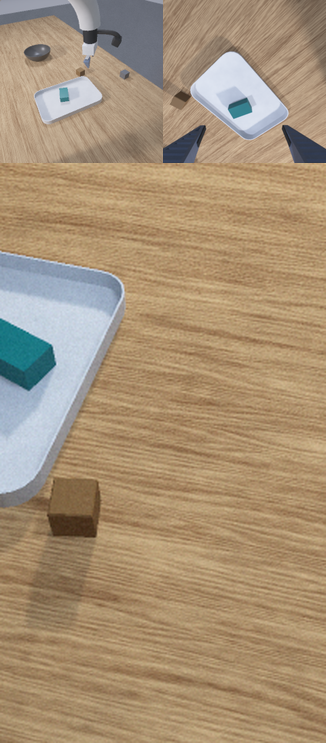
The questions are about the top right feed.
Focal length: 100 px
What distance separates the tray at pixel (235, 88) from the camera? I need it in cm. 35.0 centimetres.
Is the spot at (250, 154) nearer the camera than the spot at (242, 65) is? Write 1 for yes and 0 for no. 0
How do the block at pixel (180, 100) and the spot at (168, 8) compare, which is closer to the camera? The spot at (168, 8).
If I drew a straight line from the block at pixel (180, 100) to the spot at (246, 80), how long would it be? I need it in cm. 21.8 centimetres.
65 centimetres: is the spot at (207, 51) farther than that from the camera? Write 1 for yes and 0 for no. 0
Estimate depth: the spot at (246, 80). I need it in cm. 34.0 centimetres.
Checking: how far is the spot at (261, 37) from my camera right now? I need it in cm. 29.8 centimetres.
